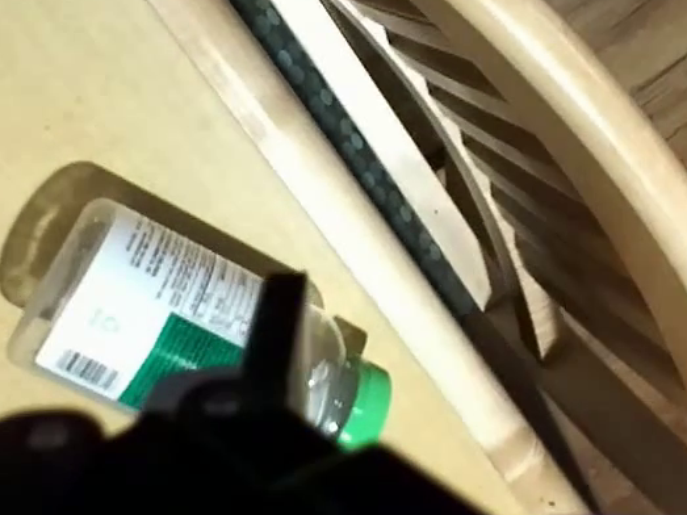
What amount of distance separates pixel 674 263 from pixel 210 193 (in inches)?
8.48

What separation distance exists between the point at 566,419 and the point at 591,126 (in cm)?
42.1

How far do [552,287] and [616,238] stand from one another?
24.0 centimetres

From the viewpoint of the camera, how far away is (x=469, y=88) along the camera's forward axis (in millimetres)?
501

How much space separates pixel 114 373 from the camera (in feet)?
1.296

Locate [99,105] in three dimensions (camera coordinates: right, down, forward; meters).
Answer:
(-0.111, -0.070, 0.443)

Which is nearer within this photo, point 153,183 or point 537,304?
point 153,183

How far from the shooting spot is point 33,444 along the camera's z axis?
10.7cm

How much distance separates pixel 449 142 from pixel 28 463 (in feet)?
2.052

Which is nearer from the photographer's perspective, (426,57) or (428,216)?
(426,57)

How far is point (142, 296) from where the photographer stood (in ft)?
1.279

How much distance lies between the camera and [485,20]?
34.2 centimetres

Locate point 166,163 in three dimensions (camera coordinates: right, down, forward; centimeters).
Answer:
(-8.3, -4.5, 45.6)

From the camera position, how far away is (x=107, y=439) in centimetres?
11.5

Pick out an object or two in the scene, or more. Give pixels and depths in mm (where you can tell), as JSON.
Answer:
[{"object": "clear bottle", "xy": [129, 308]}, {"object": "wooden chair", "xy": [648, 175], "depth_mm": 363}]

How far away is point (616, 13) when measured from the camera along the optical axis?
129.7 cm

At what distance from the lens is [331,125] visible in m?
0.806
